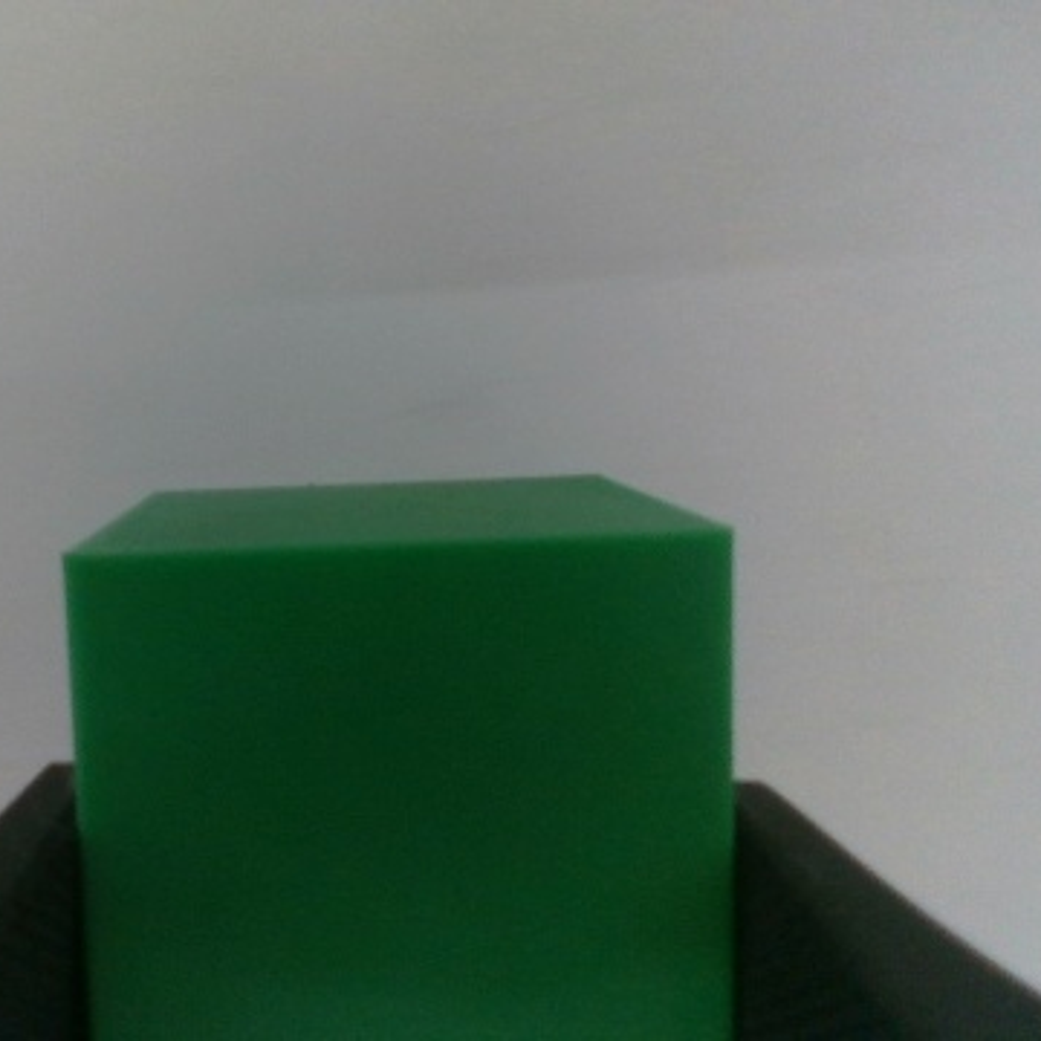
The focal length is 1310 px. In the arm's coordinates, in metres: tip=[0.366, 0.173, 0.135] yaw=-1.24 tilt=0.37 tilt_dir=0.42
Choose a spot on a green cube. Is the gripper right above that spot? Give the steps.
Green cube: pixel (397, 756)
Where the gripper would land: (400, 867)
Offset right in the picture ≈ -0.001 m
Offset up in the picture ≈ 0.010 m
Picture right, in the arm's axes = (cos(yaw), sin(yaw)) = (cos(-1.24), sin(-1.24)) = (0.325, -0.946)
Picture up, in the arm's axes = (-sin(yaw), cos(yaw)) = (0.946, 0.325)
Move = offset right × picture right + offset up × picture up = -0.001 × (0.325, -0.946) + 0.010 × (0.946, 0.325) = (0.009, 0.004) m
Target = tip + move = (0.366, 0.173) + (0.009, 0.004) = (0.375, 0.177) m
Distance to move = √(0.009² + 0.004²) = 0.010 m
Lined up (within 0.02 m)? 0.010 < 0.02, so yes
